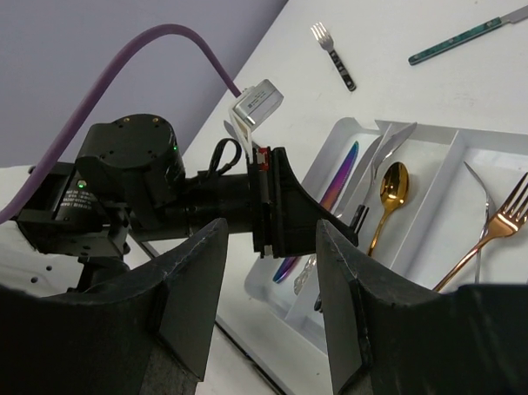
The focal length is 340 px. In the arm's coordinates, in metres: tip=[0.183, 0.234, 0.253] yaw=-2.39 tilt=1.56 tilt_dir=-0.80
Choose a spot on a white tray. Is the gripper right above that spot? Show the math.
White tray: pixel (425, 238)
Going straight down, the gripper lands at: (441, 342)
Error right in the image ≈ 0.012 m, after correcting for the viewing angle (in raw pixels, the point is left of the landing spot)
Error up in the image ≈ 0.098 m
Image right, in the arm's axes = (cos(yaw), sin(yaw)) = (cos(-2.39), sin(-2.39)) = (-0.731, -0.683)
Image up, in the arm's axes = (-sin(yaw), cos(yaw)) = (0.683, -0.731)
Move = error right · image right + error up · image up = 0.012 · (-0.731, -0.683) + 0.098 · (0.683, -0.731) = (0.058, -0.080) m
New position = tip + move = (0.183, 0.234) + (0.058, -0.080) = (0.241, 0.154) m
Distance to move = √(0.058² + (-0.080)²) = 0.099 m
Lined up (within 0.02 m)? 0.099 ≥ 0.02, so no
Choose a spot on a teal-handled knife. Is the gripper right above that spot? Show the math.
Teal-handled knife: pixel (465, 38)
Going straight down, the gripper lands at: (441, 342)
Error right in the image ≈ 0.133 m
Error up in the image ≈ 0.350 m
Image right, in the arm's axes = (cos(yaw), sin(yaw)) = (cos(-2.39), sin(-2.39)) = (-0.731, -0.683)
Image up, in the arm's axes = (-sin(yaw), cos(yaw)) = (0.683, -0.731)
Move = error right · image right + error up · image up = 0.133 · (-0.731, -0.683) + 0.350 · (0.683, -0.731) = (0.142, -0.347) m
New position = tip + move = (0.183, 0.234) + (0.142, -0.347) = (0.325, -0.113) m
Distance to move = √(0.142² + (-0.347)²) = 0.375 m
Lined up (within 0.02 m)? 0.375 ≥ 0.02, so no
